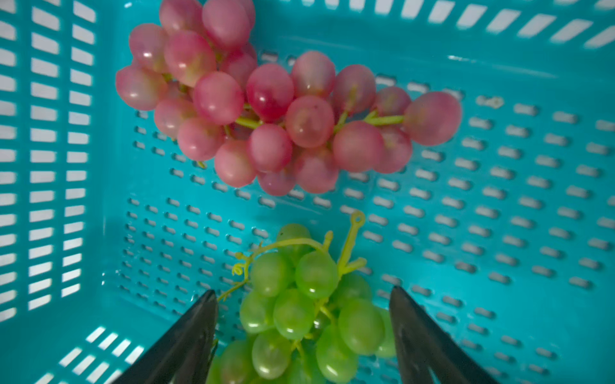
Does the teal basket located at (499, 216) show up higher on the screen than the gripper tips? Yes.
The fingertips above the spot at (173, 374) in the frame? Yes.
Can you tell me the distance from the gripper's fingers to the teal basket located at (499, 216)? 10.1 centimetres away.
